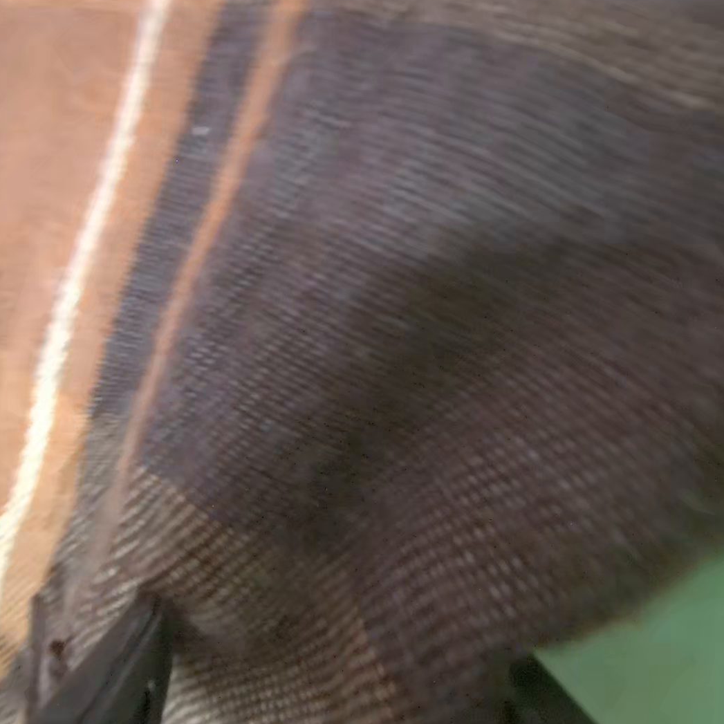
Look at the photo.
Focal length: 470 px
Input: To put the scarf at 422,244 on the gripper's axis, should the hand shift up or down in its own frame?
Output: It's up.
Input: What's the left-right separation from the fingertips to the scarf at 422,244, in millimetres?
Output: It comes to 19 mm right.
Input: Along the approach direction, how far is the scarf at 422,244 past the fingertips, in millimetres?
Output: About 10 mm, forward only.
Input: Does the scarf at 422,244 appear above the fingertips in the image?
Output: Yes.
